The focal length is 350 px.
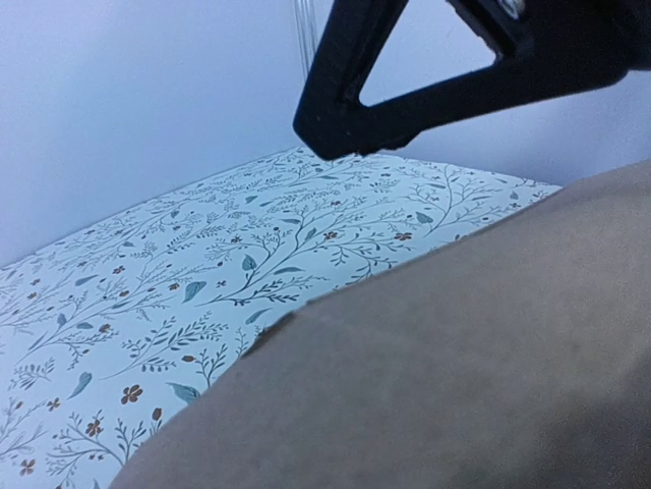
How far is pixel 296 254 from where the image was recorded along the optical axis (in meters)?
0.34

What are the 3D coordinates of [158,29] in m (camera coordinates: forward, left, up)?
(0.496, 0.295, 0.377)

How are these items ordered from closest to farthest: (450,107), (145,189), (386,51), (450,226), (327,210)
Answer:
(450,107) → (450,226) → (327,210) → (145,189) → (386,51)

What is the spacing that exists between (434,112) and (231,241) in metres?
0.33

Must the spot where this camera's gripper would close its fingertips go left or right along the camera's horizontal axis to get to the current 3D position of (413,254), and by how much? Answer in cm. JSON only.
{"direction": "right", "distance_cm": 8.3}

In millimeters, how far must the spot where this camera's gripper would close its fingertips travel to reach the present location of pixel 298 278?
207

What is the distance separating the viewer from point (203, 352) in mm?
224

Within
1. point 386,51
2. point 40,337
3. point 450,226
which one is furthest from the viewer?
point 386,51

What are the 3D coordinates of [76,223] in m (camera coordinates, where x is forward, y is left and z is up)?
(0.488, 0.417, 0.027)

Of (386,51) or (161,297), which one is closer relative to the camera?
(161,297)

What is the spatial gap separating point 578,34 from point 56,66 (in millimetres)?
634

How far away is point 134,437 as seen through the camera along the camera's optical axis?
0.16m

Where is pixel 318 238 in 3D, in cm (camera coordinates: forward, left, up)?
(36.1, 0.4, 0.1)

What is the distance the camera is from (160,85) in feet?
1.75

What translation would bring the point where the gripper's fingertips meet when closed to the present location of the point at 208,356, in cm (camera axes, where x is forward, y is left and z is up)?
(12.9, 7.9, -2.8)

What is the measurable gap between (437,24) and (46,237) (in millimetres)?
766

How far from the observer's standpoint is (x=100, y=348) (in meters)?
0.23

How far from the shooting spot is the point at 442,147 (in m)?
0.61

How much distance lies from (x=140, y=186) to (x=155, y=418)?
491 millimetres

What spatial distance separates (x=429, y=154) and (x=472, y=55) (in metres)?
0.21

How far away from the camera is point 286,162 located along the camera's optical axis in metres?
0.67

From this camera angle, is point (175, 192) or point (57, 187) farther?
point (175, 192)

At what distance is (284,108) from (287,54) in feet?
0.42

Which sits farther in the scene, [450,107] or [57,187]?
[57,187]

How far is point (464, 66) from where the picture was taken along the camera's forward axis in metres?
0.51

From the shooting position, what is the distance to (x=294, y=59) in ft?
2.38

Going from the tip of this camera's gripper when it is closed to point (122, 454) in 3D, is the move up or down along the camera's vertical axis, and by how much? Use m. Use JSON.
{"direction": "down", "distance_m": 0.070}
